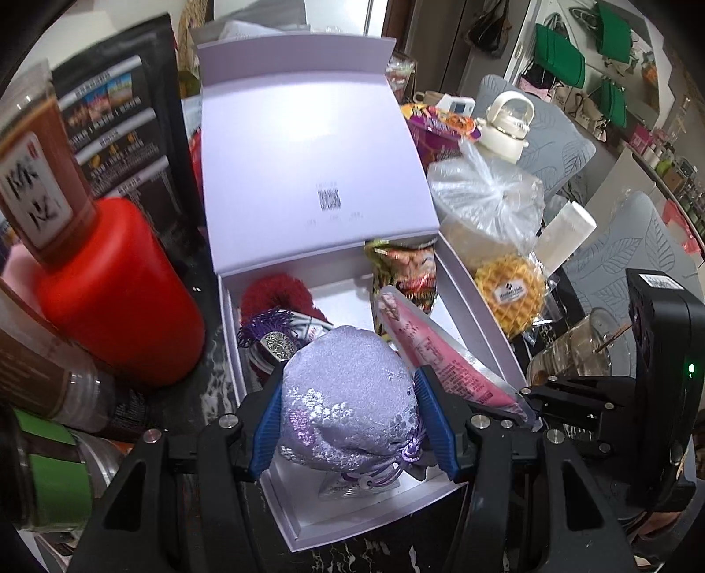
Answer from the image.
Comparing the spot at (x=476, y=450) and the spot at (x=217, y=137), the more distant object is the spot at (x=217, y=137).
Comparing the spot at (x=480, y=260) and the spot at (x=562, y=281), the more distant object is the spot at (x=562, y=281).
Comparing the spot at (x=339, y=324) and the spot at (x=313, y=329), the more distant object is the spot at (x=339, y=324).
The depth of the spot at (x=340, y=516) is 16.9 cm.
